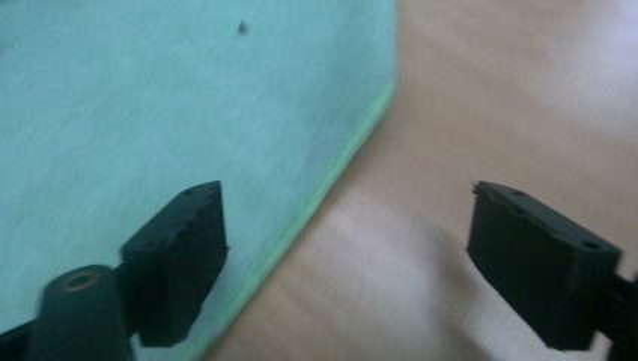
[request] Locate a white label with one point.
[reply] Not in frame.
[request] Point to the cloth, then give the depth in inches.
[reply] <149, 113>, 5.9 inches
